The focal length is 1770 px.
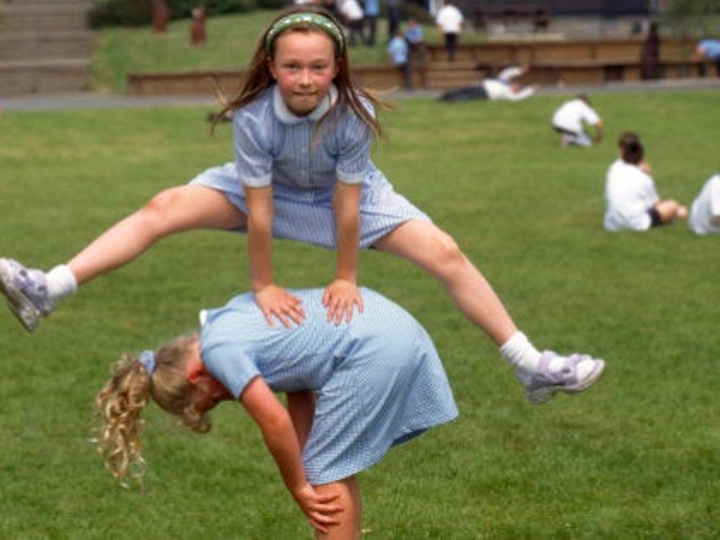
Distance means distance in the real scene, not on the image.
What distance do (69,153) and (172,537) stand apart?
83.6 ft

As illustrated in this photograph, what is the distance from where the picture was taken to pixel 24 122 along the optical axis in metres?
36.9

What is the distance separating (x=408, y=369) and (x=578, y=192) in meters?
18.4

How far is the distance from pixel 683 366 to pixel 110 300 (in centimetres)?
538

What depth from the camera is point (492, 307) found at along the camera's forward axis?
698 cm

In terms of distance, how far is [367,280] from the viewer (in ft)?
52.6

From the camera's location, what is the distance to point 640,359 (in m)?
11.8

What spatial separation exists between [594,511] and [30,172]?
22580 millimetres

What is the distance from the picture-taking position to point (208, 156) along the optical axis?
106ft

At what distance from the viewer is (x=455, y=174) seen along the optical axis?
27.8m

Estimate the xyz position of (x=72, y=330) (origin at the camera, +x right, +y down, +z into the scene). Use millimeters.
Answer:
(-2167, 453, 13405)

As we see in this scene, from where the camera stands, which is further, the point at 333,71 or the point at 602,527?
the point at 602,527

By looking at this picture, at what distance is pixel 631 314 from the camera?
13668 mm

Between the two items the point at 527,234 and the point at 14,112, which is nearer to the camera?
the point at 527,234

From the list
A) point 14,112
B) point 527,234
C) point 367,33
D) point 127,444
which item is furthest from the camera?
point 367,33

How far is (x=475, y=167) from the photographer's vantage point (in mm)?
29007

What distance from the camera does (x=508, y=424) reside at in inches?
398

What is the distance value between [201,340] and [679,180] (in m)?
20.7

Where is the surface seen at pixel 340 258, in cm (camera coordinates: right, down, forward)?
(-7, -4, 636)

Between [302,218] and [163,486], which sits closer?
[302,218]

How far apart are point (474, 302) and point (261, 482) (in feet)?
7.94

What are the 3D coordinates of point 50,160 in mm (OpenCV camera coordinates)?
(-5551, -1969, 31875)

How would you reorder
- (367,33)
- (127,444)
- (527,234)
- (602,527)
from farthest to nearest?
1. (367,33)
2. (527,234)
3. (602,527)
4. (127,444)
